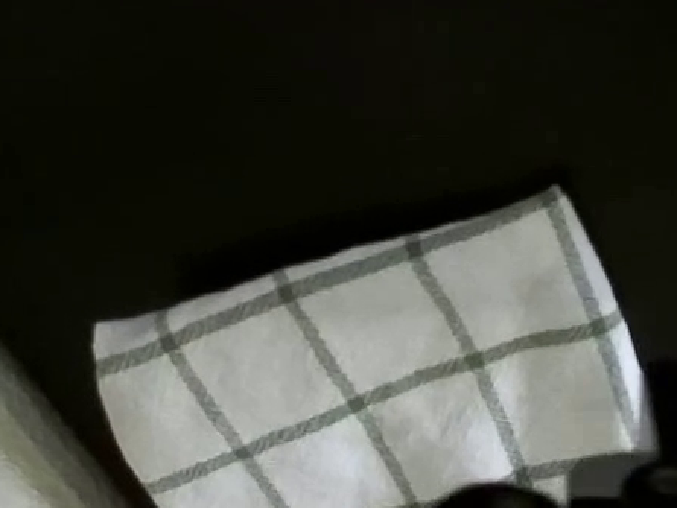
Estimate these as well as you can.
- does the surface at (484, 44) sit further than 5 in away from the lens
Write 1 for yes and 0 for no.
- 1
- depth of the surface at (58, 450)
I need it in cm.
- 36.6 cm from the camera.
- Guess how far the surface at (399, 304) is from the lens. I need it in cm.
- I'd estimate 29.5 cm.
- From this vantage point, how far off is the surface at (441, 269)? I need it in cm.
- I'd estimate 28.7 cm.
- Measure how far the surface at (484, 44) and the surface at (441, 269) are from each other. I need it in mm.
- Around 58 mm.
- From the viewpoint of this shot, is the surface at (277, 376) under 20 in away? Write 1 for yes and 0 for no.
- 1
